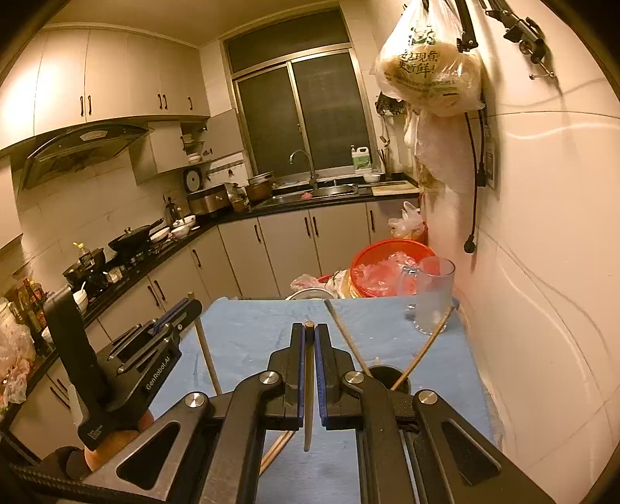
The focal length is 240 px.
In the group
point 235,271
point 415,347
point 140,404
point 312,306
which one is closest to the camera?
point 140,404

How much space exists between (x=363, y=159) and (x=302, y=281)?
49.72 inches

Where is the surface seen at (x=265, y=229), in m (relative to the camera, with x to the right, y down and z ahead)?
(-0.281, -0.261, 1.608)

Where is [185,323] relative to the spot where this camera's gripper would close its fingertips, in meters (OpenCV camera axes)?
(-0.113, 0.015, 0.066)

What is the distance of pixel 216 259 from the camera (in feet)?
5.412

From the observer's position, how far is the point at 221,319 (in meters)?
0.632

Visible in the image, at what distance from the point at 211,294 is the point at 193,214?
2.123ft

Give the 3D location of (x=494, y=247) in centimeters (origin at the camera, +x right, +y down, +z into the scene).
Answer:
(45.2, -4.9, 43.7)

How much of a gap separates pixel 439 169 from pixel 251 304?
645 mm

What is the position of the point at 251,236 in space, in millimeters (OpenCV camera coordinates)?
(-389, -224, 1659)

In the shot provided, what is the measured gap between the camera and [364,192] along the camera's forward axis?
4.616ft

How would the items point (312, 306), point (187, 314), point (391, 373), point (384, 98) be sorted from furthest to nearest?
point (384, 98) > point (312, 306) > point (391, 373) > point (187, 314)

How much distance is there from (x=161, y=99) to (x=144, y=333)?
6.057 feet

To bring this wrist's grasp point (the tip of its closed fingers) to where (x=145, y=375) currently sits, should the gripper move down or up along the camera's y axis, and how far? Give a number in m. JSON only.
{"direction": "down", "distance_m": 0.037}

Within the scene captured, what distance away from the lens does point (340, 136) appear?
69.38 inches

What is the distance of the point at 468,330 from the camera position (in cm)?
61.0

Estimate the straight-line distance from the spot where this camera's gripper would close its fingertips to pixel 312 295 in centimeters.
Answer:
89.1

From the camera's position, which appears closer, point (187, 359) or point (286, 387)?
point (286, 387)

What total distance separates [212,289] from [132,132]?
3.933 feet

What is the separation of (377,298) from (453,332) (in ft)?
0.723

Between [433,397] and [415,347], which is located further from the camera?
[415,347]

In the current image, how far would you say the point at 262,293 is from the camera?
1.900 metres

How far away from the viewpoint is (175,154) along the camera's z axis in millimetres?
1495

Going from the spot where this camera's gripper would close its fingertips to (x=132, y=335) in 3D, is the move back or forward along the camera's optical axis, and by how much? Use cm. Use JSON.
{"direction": "forward", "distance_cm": 5.2}

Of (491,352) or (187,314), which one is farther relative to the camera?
(491,352)

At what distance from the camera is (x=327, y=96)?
1605 mm

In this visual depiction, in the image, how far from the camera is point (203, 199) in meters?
1.543
